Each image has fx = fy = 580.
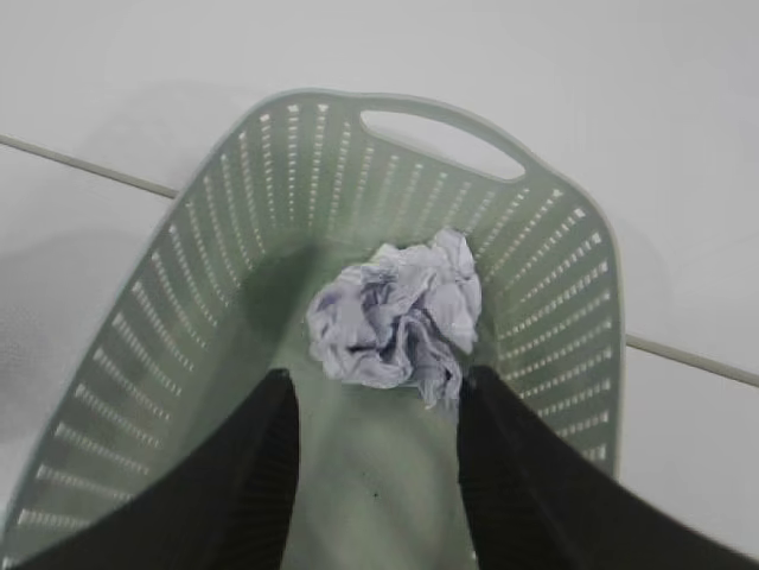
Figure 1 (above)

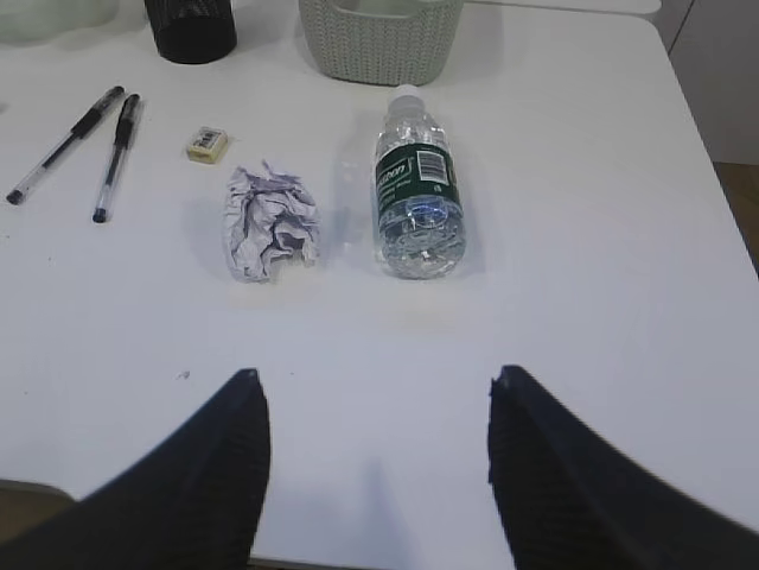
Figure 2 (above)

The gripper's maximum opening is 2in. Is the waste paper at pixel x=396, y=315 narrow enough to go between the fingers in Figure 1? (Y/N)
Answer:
N
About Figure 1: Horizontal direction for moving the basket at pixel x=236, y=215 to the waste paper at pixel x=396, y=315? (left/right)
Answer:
right
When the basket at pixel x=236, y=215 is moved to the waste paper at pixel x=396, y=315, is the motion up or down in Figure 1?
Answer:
down
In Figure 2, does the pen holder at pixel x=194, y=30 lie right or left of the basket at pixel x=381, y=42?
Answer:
left
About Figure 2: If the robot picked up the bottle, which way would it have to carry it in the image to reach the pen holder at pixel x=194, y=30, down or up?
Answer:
up
